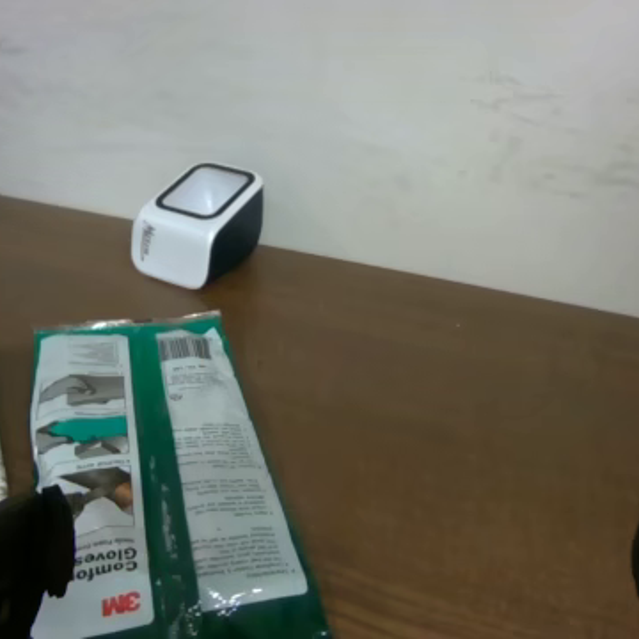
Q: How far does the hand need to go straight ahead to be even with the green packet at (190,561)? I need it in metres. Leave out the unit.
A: 0.125
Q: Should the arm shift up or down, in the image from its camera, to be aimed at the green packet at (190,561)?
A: down
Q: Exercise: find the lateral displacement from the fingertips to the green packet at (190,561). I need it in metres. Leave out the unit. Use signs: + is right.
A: -0.069
